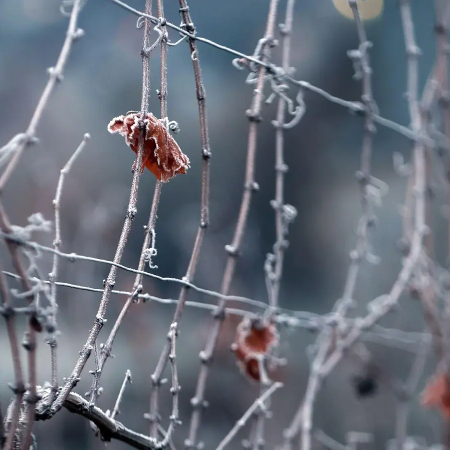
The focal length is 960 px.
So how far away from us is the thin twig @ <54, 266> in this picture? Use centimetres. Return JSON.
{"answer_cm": 64}
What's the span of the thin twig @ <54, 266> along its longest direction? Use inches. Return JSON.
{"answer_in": 7}
